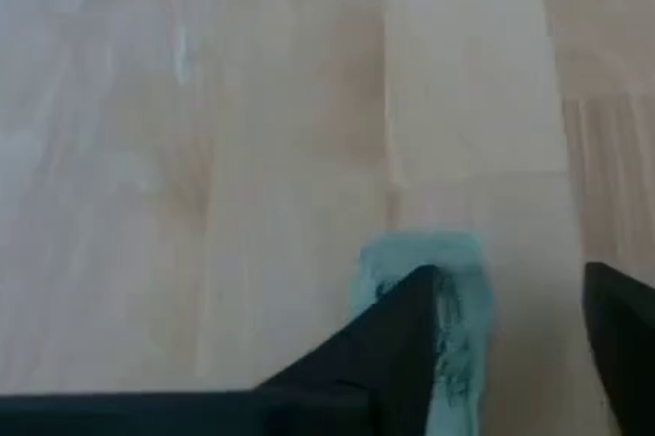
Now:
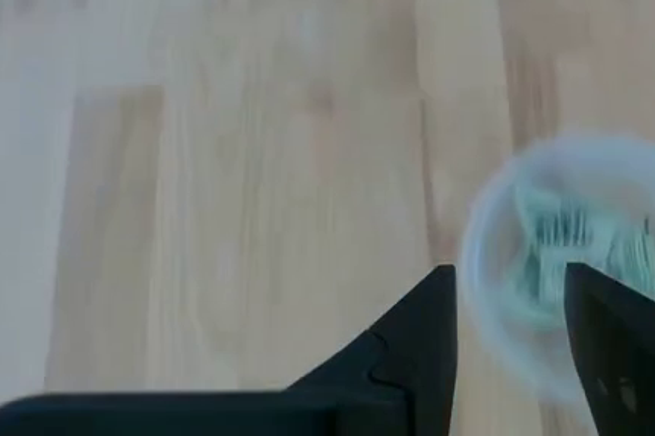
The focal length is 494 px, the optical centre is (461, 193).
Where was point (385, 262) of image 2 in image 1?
out of view
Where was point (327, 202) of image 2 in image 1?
hidden
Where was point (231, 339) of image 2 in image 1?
out of view
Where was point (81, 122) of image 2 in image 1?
out of view
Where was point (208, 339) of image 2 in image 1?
out of view
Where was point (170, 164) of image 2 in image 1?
out of view
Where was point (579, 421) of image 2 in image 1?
out of view
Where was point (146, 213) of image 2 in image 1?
out of view
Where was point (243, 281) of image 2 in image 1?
out of view
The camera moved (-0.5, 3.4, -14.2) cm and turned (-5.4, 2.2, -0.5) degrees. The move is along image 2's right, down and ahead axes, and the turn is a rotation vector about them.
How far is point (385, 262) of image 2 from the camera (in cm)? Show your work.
In image 1: out of view, so can't triangulate
Depth by eye ≈ 24.5 cm
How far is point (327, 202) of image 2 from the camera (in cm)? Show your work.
In image 1: hidden, so can't triangulate
Depth by eye ≈ 25.3 cm
